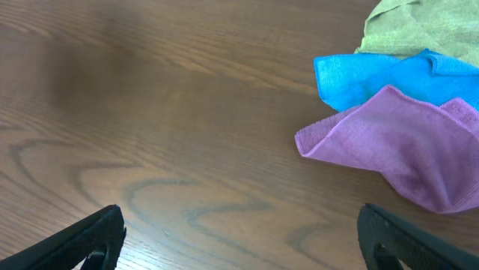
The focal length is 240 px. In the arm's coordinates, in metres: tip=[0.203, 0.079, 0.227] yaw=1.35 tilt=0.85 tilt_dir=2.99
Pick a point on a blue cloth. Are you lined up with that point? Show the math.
Blue cloth: pixel (435, 78)
Going straight down, the gripper lands at: (251, 235)
Error right in the picture ≈ 0.260 m
Error up in the picture ≈ 0.204 m
Picture right, in the arm's axes = (cos(yaw), sin(yaw)) = (cos(1.35), sin(1.35)) = (0.219, 0.976)
Picture up, in the arm's axes = (-sin(yaw), cos(yaw)) = (-0.976, 0.219)
Move = error right × picture right + error up × picture up = 0.260 × (0.219, 0.976) + 0.204 × (-0.976, 0.219) = (-0.142, 0.298) m
New position = tip + move = (0.203, 0.079) + (-0.142, 0.298) = (0.061, 0.377) m
Distance to move = √((-0.142)² + 0.298²) = 0.330 m
Lined up (within 0.02 m)? 0.330 ≥ 0.02, so no
